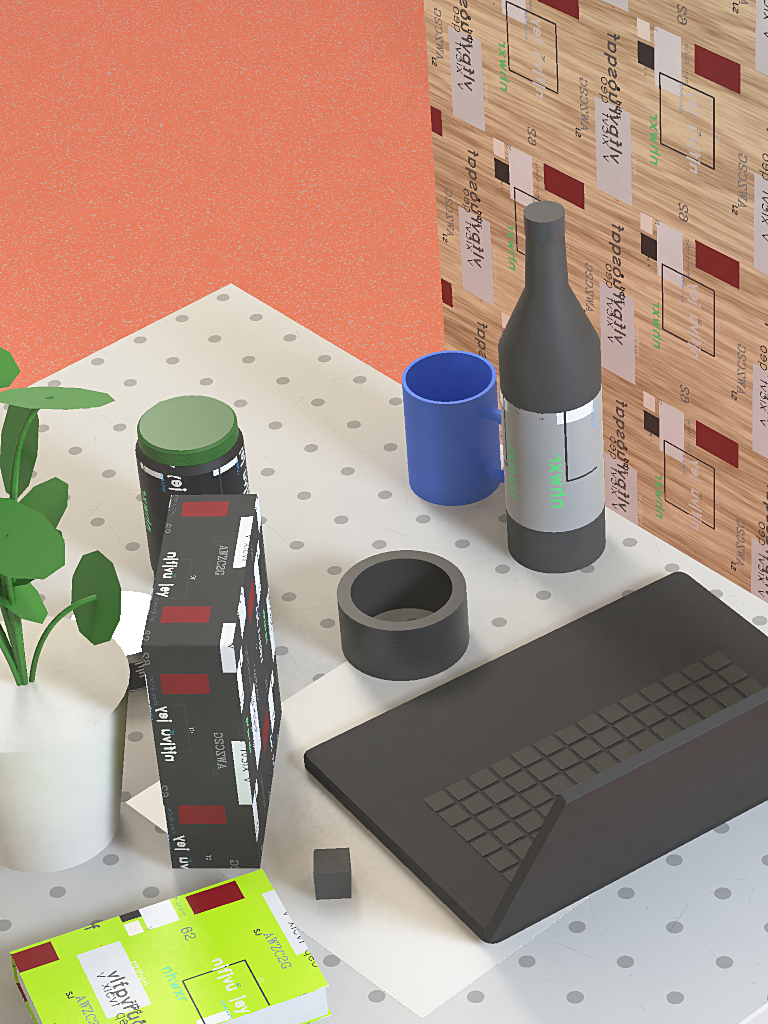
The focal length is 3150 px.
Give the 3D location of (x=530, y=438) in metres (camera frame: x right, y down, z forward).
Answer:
(0.109, -0.055, 2.344)

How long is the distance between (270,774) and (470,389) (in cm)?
42.2

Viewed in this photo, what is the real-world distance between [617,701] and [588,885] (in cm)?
19.8

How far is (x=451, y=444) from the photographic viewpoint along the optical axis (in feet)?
8.061

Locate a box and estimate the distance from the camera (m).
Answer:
[213,681], 2.072 m

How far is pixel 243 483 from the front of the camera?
2.383m

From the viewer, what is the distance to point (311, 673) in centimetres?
233.8

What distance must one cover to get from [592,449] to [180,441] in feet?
1.011

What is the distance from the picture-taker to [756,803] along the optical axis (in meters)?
2.187

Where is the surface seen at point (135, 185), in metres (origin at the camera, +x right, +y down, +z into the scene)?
(-0.345, -0.453, 4.369)

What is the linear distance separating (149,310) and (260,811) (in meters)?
2.003

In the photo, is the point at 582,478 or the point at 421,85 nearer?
the point at 582,478

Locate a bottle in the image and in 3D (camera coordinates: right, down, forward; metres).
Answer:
(551, 411), at (0.124, -0.074, 2.324)

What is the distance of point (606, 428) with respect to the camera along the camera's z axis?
9.444 feet

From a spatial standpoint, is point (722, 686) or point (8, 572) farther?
point (722, 686)

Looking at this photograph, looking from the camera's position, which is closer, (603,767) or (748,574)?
(603,767)

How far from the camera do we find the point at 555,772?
2.213 metres

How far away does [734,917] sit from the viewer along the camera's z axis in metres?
2.105

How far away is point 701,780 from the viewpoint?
2.050m
